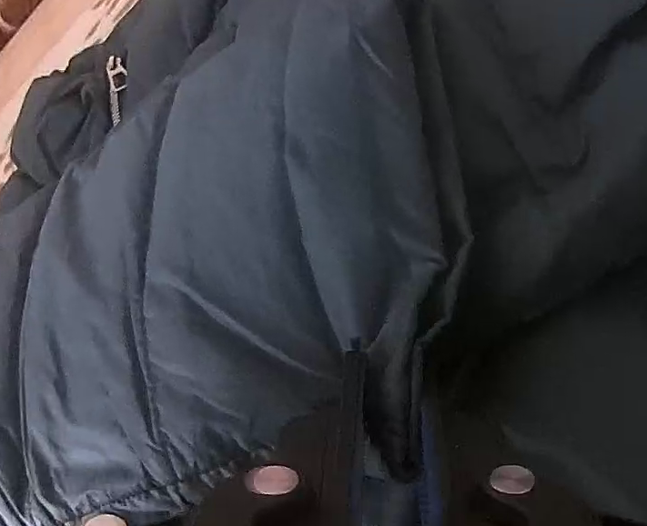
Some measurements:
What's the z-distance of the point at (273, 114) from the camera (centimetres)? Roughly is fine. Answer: 14 centimetres
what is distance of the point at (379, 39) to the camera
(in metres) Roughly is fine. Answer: 0.13 metres
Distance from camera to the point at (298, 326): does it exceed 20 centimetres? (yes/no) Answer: no
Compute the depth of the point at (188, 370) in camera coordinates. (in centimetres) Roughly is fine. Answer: 15 centimetres
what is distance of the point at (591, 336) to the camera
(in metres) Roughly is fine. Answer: 0.11 metres
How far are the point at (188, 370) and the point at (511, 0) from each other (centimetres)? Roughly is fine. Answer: 13 centimetres
